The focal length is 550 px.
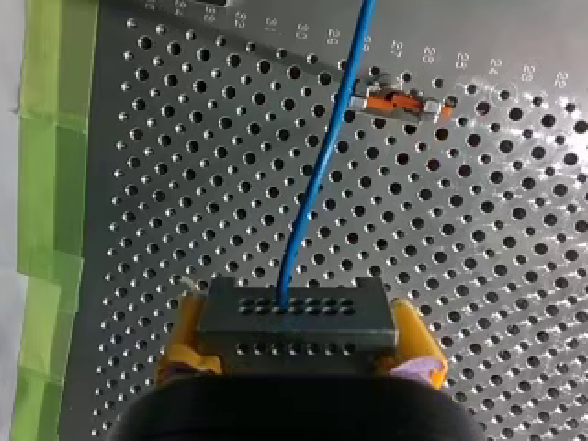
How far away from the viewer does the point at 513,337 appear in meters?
0.383

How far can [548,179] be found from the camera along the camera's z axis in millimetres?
354

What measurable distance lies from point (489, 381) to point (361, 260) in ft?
0.420

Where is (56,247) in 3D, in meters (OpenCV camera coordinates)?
(-0.177, 0.020, 0.412)

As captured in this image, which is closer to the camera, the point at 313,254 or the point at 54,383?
the point at 313,254

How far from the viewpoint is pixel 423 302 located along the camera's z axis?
38.5cm

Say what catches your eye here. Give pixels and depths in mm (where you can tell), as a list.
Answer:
- dark rectangular connector [296,311]
- orange-and-metal clip [403,103]: 199 mm
- blue cable [320,157]

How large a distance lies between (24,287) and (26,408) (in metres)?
0.109

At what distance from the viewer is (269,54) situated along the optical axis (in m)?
0.357

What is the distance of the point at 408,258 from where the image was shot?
1.240 ft

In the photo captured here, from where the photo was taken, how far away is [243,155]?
37.5 cm

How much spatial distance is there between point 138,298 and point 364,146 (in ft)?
0.661

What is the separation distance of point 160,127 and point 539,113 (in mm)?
244

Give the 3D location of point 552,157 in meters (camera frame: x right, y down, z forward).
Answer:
(0.161, -0.040, 0.350)

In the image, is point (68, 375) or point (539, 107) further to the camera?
point (68, 375)

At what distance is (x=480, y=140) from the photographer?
1.157ft

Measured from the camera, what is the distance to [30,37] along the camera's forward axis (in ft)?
1.227

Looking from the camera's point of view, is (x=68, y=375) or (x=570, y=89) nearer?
(x=570, y=89)
